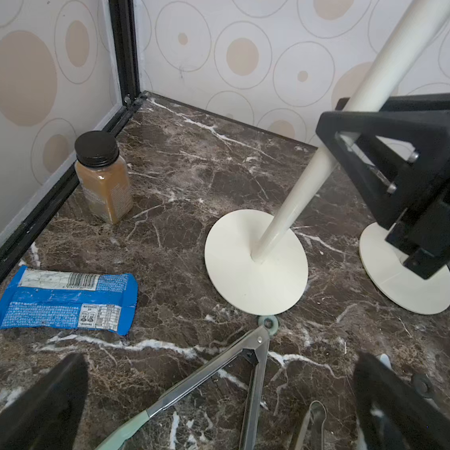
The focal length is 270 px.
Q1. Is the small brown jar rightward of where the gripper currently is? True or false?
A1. False

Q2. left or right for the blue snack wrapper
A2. Left

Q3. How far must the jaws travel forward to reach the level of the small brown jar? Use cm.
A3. 21.3 cm

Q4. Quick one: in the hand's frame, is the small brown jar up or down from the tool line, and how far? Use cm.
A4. Up: 0.4 cm

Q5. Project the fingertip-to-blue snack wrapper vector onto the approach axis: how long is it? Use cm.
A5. 15.1 cm

